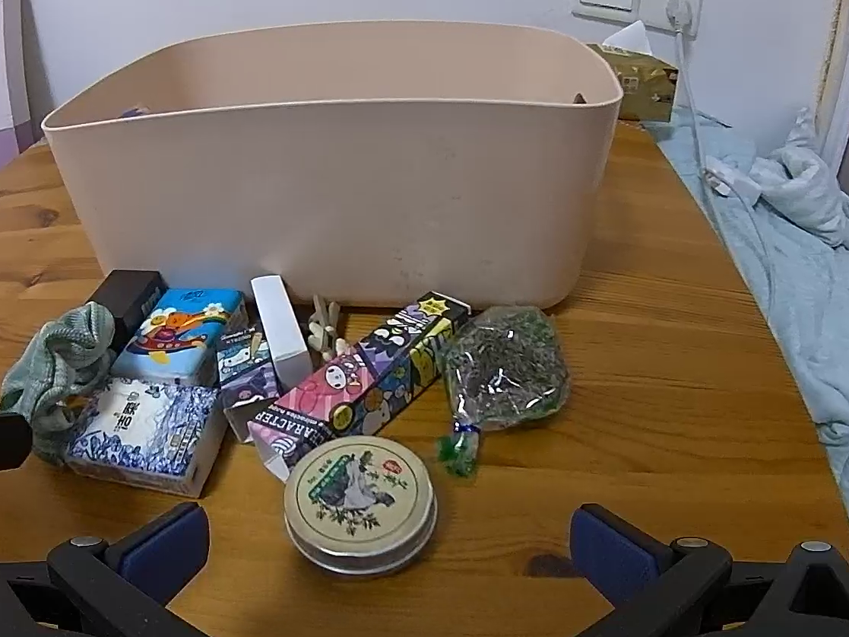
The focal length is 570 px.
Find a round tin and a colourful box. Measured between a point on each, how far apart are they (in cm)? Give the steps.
Round tin: at (357, 495), depth ≈ 19.5 cm
Colourful box: at (365, 386), depth ≈ 22.7 cm
Difference in the image plane ≈ 3.8 cm
Depth difference = 22.7 - 19.5 = 3.2 cm
Straight-line distance = sqrt(difference in the image plane^2 + depth difference^2) = sqrt(3.8^2 + 3.2^2) = 5.0 cm
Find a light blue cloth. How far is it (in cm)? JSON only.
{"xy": [830, 320], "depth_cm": 41.7}
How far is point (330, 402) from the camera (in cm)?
22.3
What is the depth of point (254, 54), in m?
0.37
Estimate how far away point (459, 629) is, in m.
0.18
